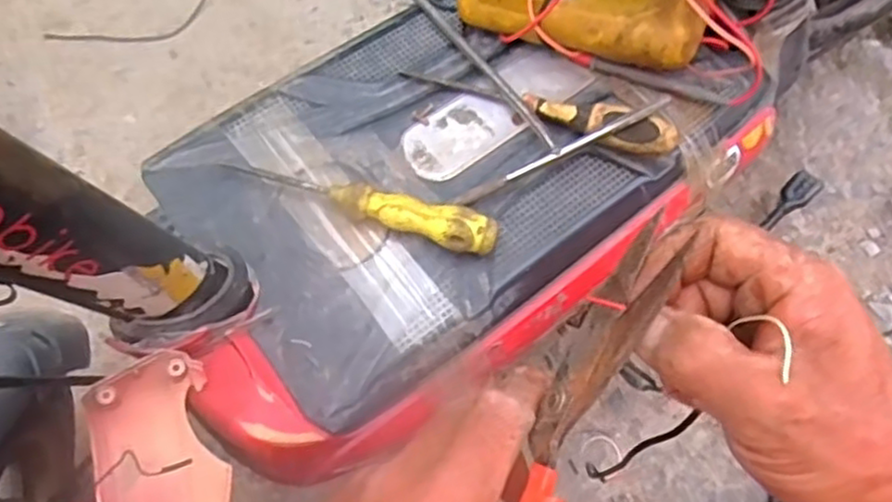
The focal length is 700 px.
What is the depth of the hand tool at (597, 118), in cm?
52.6
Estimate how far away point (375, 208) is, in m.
0.48
